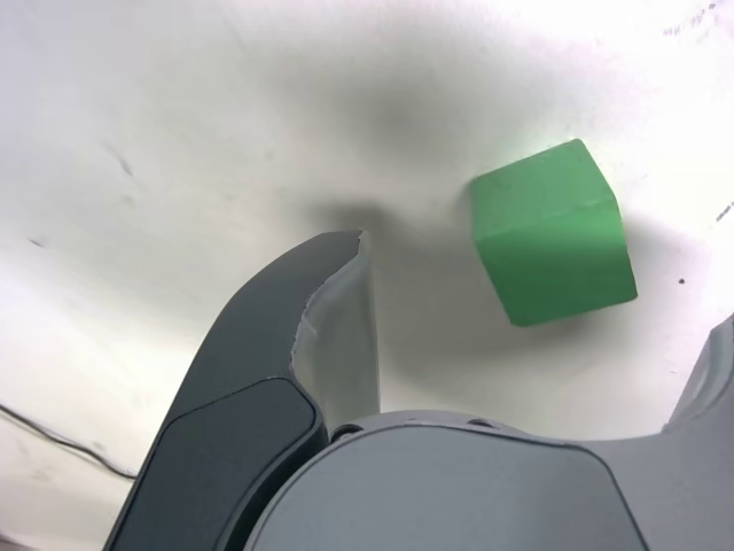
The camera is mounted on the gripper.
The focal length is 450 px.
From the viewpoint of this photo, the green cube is 4.9 inches away.
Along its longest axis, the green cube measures 2.1 inches.
